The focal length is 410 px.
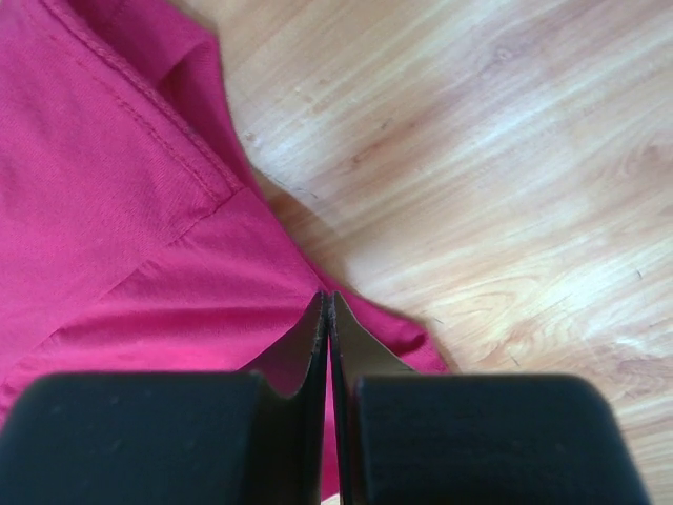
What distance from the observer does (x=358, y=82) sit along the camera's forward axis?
4.99 inches

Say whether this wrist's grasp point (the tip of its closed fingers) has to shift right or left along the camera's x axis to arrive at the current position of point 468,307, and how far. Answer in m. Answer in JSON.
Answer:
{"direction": "right", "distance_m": 0.057}

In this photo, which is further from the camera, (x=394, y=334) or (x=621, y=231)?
(x=394, y=334)

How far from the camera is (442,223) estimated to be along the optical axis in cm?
14.8

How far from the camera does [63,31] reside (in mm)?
126

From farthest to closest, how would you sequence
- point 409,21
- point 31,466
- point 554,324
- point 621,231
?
point 554,324
point 621,231
point 409,21
point 31,466

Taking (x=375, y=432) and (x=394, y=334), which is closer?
(x=375, y=432)

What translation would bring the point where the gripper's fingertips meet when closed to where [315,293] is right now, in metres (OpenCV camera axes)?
(-0.005, -0.004, 0.007)

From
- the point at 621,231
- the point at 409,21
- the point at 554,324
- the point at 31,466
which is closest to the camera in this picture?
the point at 31,466

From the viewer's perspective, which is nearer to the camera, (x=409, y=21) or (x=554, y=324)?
(x=409, y=21)

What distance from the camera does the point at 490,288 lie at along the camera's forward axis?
160mm

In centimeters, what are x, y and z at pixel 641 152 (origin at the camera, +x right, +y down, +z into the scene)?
(9.8, -3.1, 12.7)

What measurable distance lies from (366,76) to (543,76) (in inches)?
2.06

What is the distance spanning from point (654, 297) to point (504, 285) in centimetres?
5.6

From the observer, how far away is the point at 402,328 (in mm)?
174

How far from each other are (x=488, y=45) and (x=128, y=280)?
0.16 metres

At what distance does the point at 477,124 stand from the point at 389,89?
0.099ft

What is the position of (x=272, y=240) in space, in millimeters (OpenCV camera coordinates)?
(-23, -4, 157)

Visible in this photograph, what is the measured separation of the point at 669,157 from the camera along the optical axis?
12.6cm

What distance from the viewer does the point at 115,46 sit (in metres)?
0.13

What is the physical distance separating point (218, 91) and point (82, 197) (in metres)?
0.07

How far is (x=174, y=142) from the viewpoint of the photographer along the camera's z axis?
5.57 inches

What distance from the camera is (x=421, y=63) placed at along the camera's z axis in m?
0.12

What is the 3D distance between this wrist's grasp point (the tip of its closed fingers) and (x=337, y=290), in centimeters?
2.0

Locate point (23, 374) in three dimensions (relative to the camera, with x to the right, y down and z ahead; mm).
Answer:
(-168, 67, 219)

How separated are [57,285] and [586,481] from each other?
0.693 feet

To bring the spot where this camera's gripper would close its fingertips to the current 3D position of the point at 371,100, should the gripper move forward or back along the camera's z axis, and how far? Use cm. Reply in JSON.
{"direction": "back", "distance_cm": 2.0}
